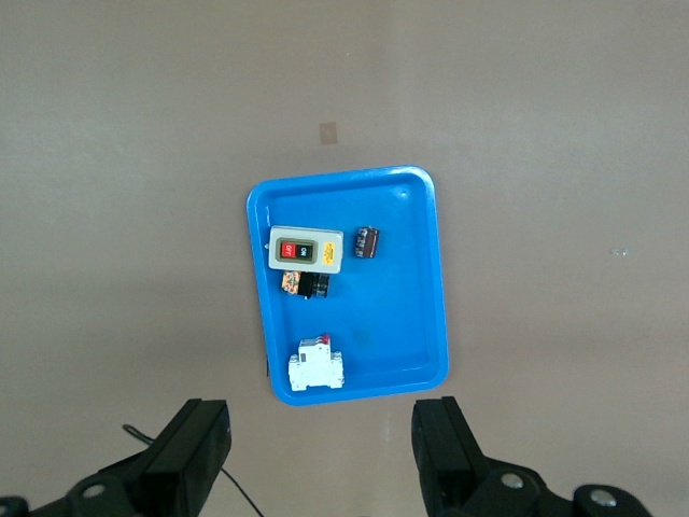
distance camera the blue tray @ column 258, row 206 -> ~0.579 metres
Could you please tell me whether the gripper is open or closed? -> Open
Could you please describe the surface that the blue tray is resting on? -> A plain beige-grey surface
distance camera pixel column 451, row 89 -> ~0.591 metres
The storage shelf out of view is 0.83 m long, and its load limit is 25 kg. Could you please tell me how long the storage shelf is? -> 0.83 m
Find the depth of pixel column 361, row 157. -> ~0.600 metres
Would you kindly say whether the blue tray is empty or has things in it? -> It has things in it
What distance separates pixel column 658, row 494 from the camera? -> ~0.696 metres
